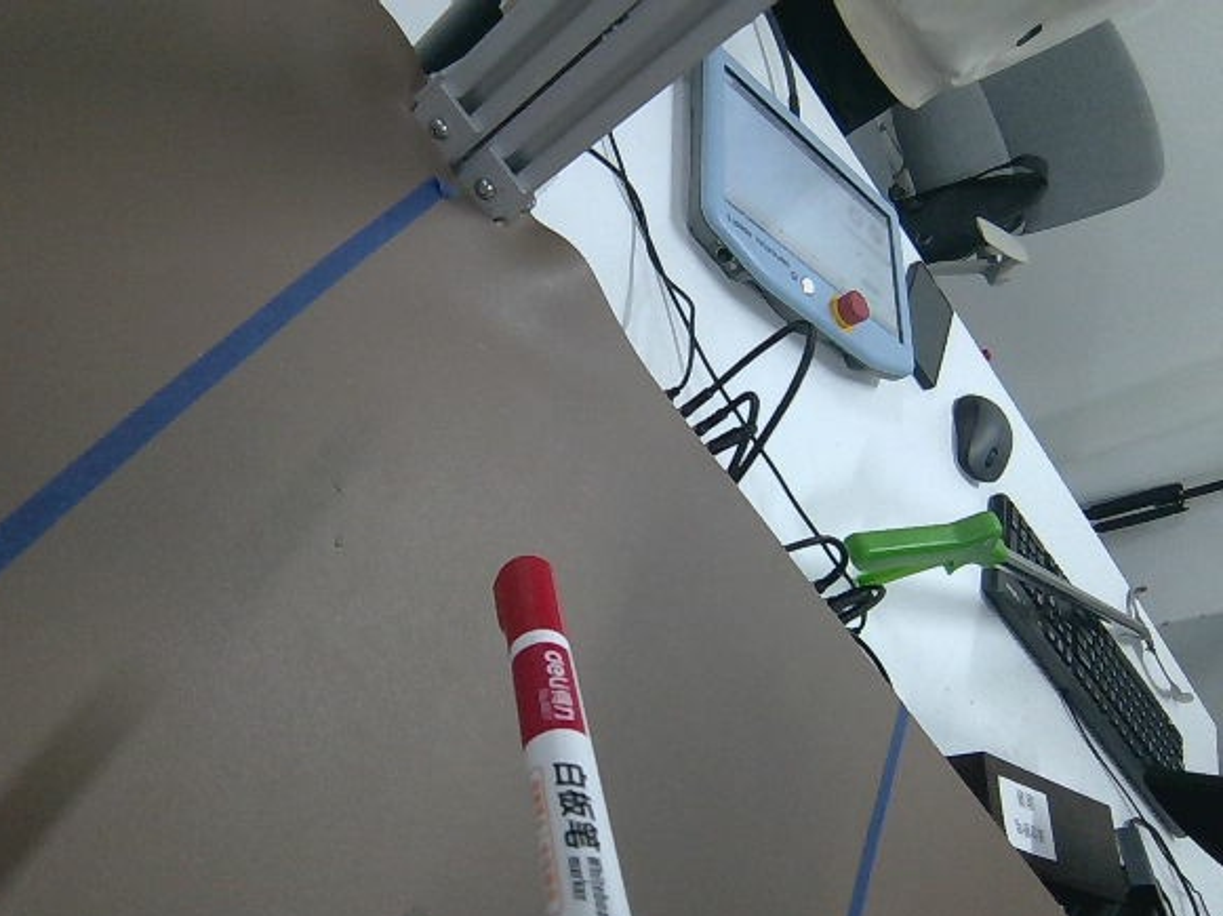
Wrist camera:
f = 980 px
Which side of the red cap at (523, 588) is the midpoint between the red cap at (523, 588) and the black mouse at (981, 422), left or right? Right.
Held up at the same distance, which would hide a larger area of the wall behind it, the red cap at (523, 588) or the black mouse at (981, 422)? The black mouse.
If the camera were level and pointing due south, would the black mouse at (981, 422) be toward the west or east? West.
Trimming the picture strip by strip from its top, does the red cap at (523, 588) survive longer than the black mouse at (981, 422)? Yes.
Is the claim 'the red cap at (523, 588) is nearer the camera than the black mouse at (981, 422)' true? Yes.
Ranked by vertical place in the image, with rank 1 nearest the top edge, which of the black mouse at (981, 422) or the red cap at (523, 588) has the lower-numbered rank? The black mouse.
